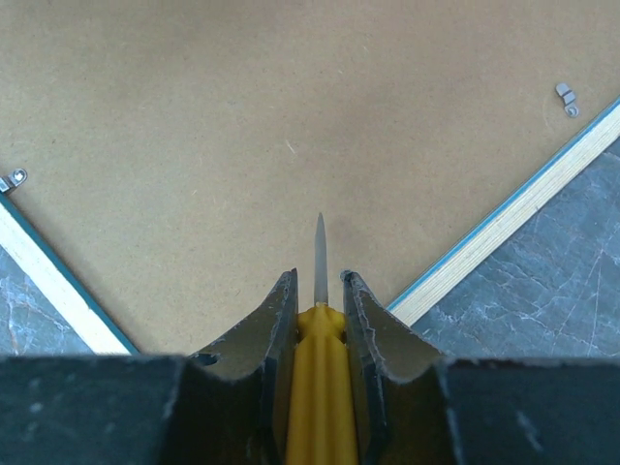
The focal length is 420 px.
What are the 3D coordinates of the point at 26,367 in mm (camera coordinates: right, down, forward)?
(-23, 11, 34)

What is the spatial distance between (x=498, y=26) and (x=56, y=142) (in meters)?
0.27

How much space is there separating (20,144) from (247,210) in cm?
13.2

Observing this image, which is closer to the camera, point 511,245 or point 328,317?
point 328,317

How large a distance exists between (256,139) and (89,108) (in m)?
0.10

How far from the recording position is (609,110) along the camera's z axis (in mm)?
252

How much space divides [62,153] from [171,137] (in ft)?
0.20

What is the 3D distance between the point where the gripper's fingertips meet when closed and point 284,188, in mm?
106

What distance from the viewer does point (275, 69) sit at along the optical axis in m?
0.25

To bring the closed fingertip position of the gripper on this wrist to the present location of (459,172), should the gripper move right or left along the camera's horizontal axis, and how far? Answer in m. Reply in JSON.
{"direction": "right", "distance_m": 0.086}

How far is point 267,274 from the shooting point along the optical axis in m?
0.24

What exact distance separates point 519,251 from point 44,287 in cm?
27.6

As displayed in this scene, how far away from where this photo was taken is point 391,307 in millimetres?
238

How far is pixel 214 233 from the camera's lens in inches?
9.51

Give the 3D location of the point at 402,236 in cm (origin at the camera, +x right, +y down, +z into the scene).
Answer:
(5.5, 0.3, 24.5)

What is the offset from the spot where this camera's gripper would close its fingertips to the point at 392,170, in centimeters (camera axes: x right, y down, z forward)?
(4.5, -5.4, 9.7)

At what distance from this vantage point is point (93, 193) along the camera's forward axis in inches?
9.48

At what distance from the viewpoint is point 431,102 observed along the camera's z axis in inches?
9.84

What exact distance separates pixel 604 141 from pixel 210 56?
9.49 inches

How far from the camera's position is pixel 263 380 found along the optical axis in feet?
0.21

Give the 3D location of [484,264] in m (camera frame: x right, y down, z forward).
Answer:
(0.109, 0.020, 0.256)

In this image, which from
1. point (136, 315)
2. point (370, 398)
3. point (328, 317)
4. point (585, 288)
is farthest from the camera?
point (585, 288)

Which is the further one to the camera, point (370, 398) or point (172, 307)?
point (172, 307)

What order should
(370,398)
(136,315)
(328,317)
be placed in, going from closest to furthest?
(370,398), (328,317), (136,315)

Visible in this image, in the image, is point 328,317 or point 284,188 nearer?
point 328,317

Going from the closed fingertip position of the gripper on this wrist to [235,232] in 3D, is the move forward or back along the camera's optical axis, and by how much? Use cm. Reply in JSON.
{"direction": "forward", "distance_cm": 9.3}

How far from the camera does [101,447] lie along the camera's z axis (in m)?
0.03
